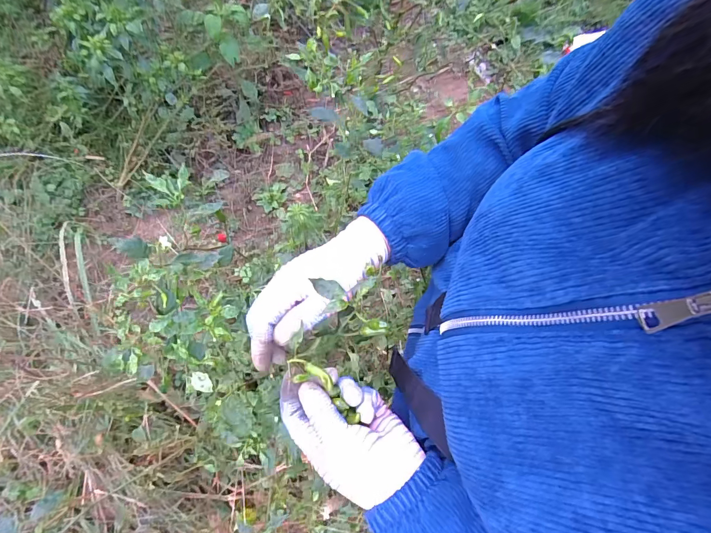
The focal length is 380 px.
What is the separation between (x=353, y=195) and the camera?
1548 millimetres

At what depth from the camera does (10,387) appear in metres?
1.12

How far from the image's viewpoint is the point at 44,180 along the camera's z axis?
129.2 centimetres

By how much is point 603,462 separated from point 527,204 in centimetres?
13.9

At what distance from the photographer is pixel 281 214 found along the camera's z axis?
1.54m

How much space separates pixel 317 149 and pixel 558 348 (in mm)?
1572

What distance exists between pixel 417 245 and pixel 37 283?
4.347ft

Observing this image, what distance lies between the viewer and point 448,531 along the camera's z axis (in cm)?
26.3

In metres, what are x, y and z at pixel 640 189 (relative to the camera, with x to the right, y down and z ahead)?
(0.136, -0.036, 0.179)

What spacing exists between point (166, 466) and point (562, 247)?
1.15 metres

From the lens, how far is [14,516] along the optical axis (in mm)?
1031

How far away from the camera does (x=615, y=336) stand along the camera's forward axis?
6.43 inches

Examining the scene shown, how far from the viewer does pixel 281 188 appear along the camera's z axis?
158.5 cm

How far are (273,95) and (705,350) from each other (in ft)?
5.89

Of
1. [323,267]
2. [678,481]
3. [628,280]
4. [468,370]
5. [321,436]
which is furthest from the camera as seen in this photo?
[323,267]

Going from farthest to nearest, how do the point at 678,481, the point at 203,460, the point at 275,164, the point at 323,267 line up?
the point at 275,164 → the point at 203,460 → the point at 323,267 → the point at 678,481

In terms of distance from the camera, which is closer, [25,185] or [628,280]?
[628,280]

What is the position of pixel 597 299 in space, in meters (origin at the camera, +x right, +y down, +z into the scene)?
(0.111, 0.015, 0.172)

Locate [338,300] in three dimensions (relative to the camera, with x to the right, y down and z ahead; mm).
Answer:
(-14, 30, 324)

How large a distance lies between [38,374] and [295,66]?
1.25m

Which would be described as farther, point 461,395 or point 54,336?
point 54,336

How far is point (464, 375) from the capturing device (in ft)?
0.75

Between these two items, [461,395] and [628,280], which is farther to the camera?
[461,395]
